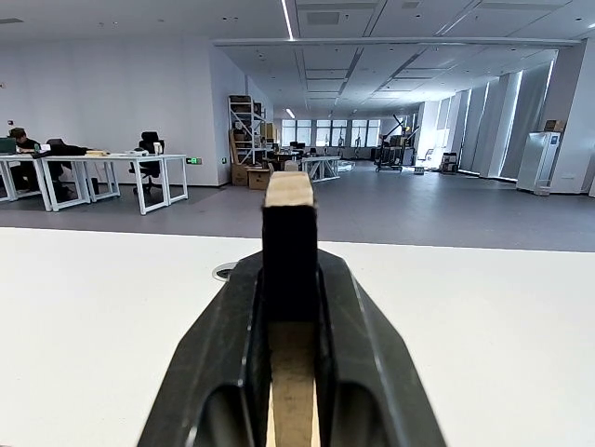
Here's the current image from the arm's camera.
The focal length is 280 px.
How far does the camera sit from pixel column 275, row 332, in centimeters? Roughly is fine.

approx. 7 cm

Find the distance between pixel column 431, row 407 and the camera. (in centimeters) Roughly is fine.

approx. 5 cm

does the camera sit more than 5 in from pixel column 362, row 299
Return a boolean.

false

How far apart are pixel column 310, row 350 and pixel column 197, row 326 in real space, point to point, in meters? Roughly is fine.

approx. 0.03 m

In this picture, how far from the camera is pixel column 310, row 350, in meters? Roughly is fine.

approx. 0.07 m

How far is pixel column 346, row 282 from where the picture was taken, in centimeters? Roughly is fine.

approx. 7 cm

